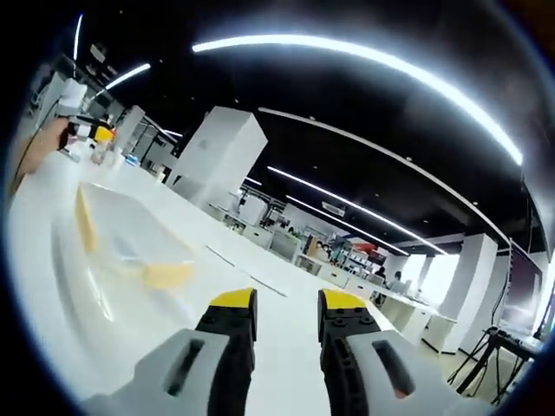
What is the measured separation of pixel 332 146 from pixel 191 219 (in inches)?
126.17

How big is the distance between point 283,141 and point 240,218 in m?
2.161

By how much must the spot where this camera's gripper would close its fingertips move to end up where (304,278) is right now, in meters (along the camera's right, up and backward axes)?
(0.054, -0.197, -0.524)

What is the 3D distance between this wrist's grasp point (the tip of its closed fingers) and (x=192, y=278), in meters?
0.175

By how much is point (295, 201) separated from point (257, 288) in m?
4.751

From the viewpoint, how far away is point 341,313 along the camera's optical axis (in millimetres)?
79

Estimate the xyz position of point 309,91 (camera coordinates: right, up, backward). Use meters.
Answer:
(0.331, 1.820, -2.343)

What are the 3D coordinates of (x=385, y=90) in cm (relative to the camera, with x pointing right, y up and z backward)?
(123.4, 152.0, -169.0)

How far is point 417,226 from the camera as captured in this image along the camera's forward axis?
4168 millimetres

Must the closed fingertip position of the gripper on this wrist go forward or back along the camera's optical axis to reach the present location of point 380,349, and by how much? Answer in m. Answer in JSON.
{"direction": "back", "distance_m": 0.077}

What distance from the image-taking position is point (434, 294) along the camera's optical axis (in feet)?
11.545

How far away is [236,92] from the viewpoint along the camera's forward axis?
114.82 inches

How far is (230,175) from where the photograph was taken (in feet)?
11.491

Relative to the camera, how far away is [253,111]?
3.294 metres

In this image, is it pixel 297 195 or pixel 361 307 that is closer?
pixel 361 307

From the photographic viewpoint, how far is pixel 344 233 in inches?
188.45

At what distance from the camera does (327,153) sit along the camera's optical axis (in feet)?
11.733

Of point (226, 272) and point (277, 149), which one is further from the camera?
point (277, 149)

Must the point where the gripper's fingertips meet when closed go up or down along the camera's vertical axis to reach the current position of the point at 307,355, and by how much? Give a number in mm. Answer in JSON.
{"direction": "down", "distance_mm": 113}

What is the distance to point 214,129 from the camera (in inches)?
128.02

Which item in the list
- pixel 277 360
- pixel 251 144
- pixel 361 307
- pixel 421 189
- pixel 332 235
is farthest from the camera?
pixel 332 235

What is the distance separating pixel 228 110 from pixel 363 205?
4119 millimetres

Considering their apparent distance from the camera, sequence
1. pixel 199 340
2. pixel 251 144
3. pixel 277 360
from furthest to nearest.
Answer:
pixel 251 144, pixel 277 360, pixel 199 340

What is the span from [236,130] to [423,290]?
6617 millimetres

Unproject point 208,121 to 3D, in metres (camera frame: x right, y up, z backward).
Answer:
(-1.698, 1.932, -3.357)

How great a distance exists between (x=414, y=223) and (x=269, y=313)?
17.027 ft
